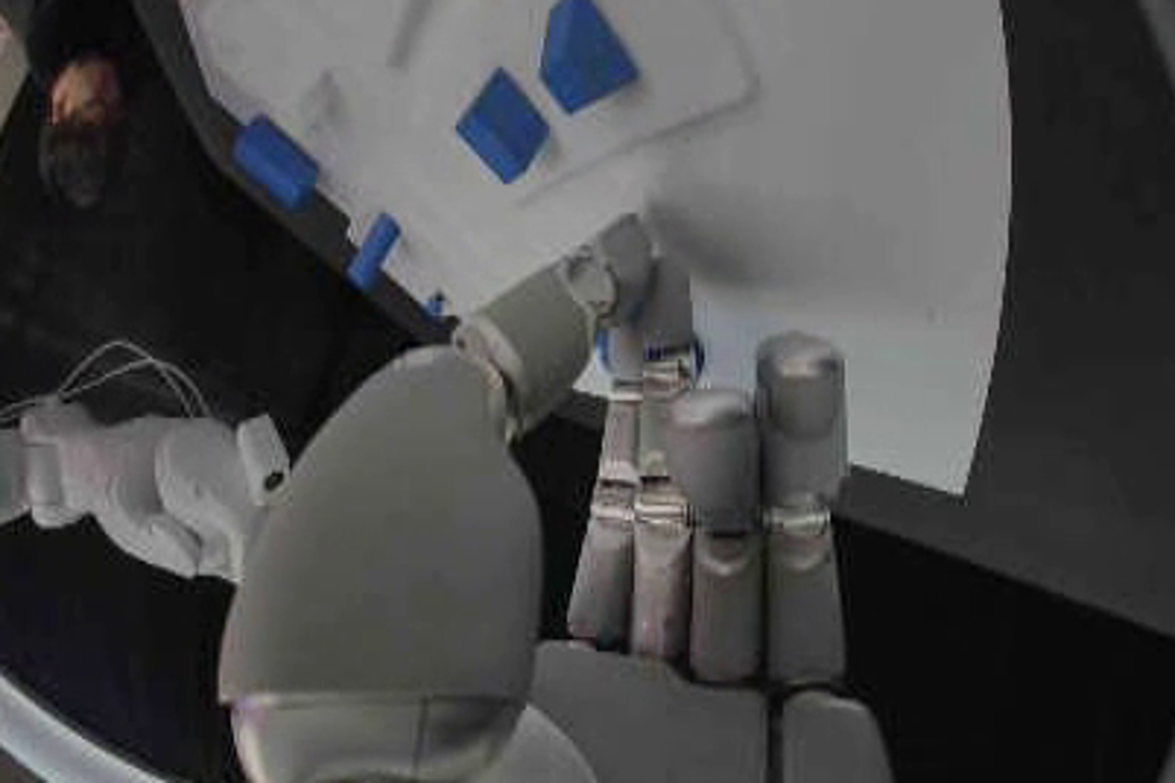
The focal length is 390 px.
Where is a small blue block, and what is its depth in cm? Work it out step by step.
Position in the image: (504, 124)
Endpoints: (476, 97), (532, 156)
Apparent span = sqrt((532 - 476)**2 + (156 - 97)**2) = 81 px
Real span ~ 2.0 cm
Depth = focal length * real span / apparent span = 390 * 2.0 / 81 = 9.6 cm
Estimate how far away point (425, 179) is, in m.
0.174
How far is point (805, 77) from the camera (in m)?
0.061
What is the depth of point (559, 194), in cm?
13.7
